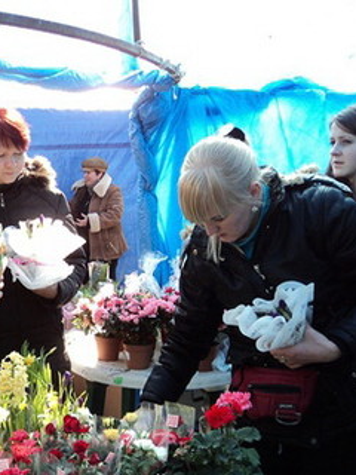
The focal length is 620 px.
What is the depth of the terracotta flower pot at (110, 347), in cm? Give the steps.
Endpoints: (96, 348), (121, 348)
Actual size ≈ 11.8 cm
Size in pixels = 121 − 96 = 25 px
Distance = focal length × actual size ÷ size in pixels = 620 × 11.8 ÷ 25 = 292.6 cm
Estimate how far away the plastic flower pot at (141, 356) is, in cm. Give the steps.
Endpoints: (124, 350), (154, 350)
Actual size ≈ 13.3 cm
Size in pixels = 154 − 124 = 30 px
Distance = focal length × actual size ÷ size in pixels = 620 × 13.3 ÷ 30 = 274.9 cm
